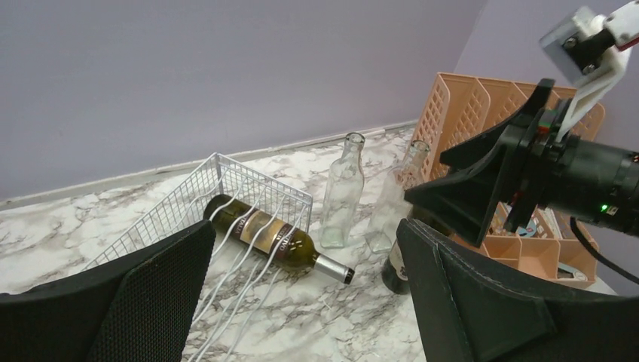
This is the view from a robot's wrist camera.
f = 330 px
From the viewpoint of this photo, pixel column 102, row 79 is 57.2 cm away.
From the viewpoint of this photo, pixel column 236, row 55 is 64.5 cm away.
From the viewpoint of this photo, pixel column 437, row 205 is 28.8 cm away.
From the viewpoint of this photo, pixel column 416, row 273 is 12.8 cm away.
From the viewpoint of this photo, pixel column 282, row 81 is 73.3 cm away.
